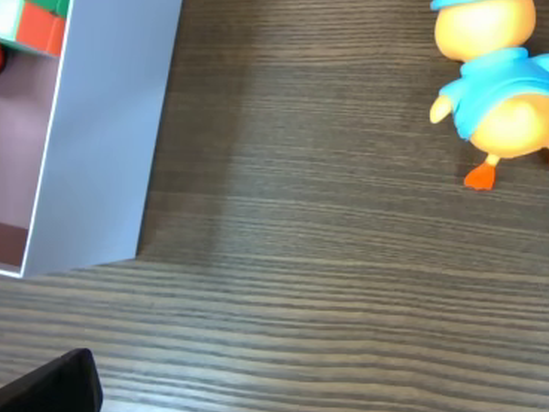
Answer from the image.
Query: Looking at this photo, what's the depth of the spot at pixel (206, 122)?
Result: The camera is 0.316 m from the spot at pixel (206, 122).
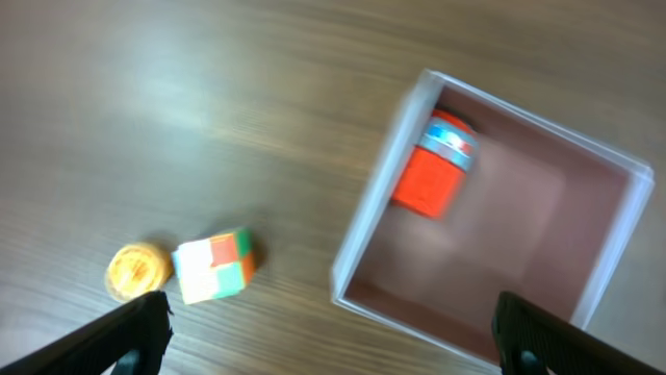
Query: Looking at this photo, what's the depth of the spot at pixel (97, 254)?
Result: The camera is 0.339 m from the spot at pixel (97, 254).
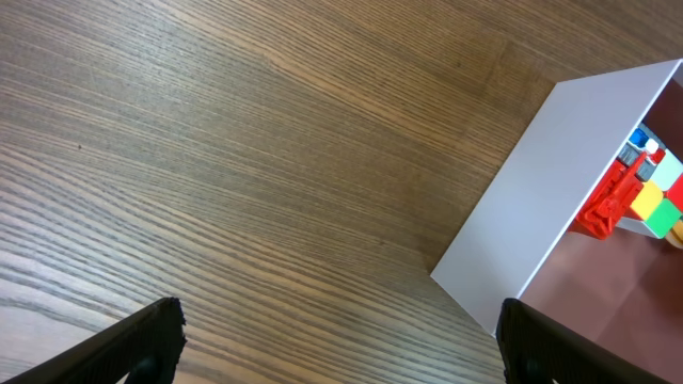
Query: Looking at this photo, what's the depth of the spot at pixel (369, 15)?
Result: The camera is 0.250 m from the spot at pixel (369, 15).
